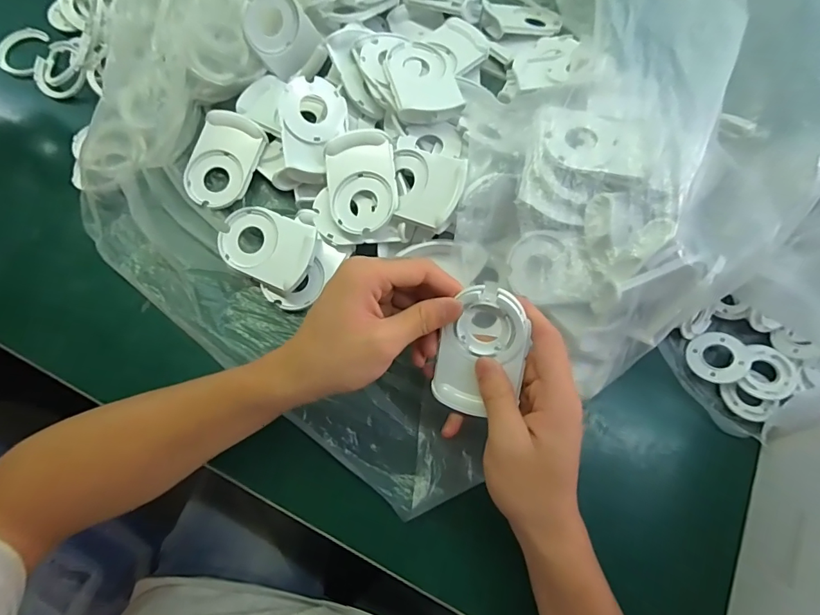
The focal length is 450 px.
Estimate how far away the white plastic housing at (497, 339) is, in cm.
28.7
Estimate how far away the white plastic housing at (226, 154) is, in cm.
39.0
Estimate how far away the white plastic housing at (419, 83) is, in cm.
38.4
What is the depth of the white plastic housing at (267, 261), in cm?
36.9
